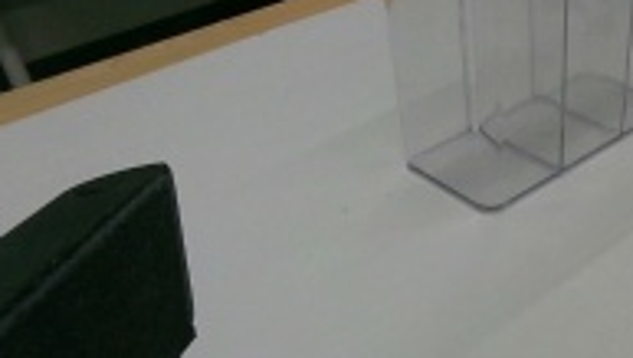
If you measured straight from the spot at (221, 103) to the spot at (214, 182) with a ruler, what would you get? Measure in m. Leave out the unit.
0.083

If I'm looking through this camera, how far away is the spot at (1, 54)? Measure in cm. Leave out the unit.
165.5

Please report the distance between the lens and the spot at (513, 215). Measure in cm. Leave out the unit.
28.4

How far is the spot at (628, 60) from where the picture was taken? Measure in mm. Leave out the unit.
294

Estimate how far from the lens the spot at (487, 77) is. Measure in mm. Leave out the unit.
273

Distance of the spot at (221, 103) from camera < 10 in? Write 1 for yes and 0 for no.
0

